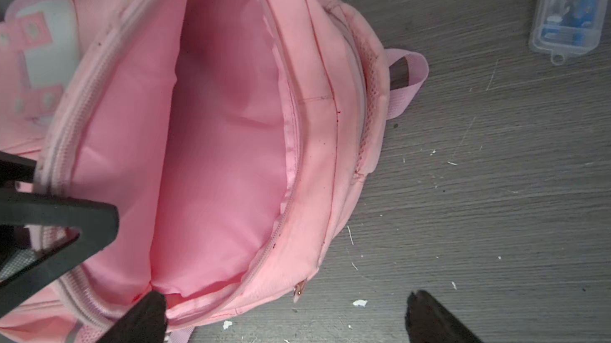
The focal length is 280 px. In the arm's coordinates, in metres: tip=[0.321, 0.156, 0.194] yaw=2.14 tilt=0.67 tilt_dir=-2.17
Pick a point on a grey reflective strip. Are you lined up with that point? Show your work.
Grey reflective strip: at (69, 336)
Going straight down, the gripper lands at: (344, 227)
Gap right in the image ≈ -0.257 m
Gap up in the image ≈ -0.096 m
Image right, in the arm's axes = (cos(yaw), sin(yaw)) = (cos(2.14), sin(2.14)) = (-0.539, 0.842)
Image up, in the arm's axes = (-sin(yaw), cos(yaw)) = (-0.842, -0.539)
Move = gap right · image right + gap up · image up = -0.257 · (-0.539, 0.842) + (-0.096) · (-0.842, -0.539) = (0.219, -0.165) m
Target = tip + move = (0.321, 0.156) + (0.219, -0.165) = (0.540, -0.009) m
Length of the move = √(0.219² + (-0.165)²) = 0.274 m
Lined up (within 0.02 m)? 0.274 ≥ 0.02, so no
